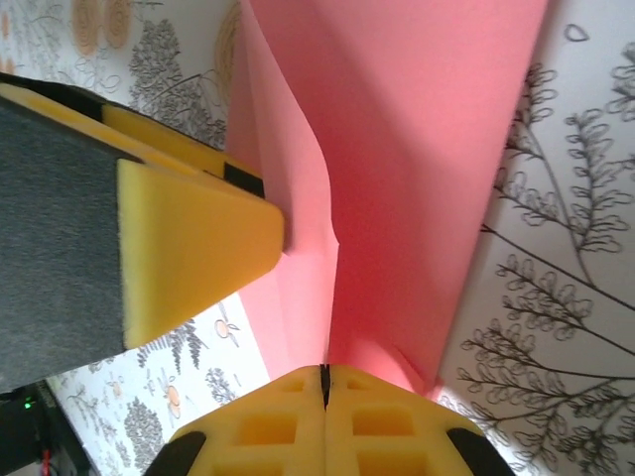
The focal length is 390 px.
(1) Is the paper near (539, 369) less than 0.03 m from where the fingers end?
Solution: No
